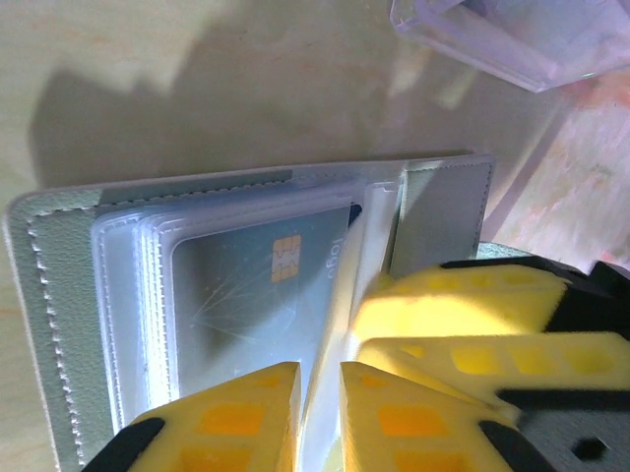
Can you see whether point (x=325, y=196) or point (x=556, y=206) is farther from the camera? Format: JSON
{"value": "point (x=556, y=206)"}
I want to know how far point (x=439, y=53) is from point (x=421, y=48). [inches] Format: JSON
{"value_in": 0.4}
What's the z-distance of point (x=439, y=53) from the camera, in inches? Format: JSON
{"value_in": 4.8}
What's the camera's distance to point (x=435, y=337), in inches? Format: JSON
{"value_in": 3.9}
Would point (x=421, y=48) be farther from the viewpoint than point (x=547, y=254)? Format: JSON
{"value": false}
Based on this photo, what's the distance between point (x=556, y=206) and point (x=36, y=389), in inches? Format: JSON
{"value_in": 10.7}
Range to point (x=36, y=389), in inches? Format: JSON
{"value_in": 3.1}
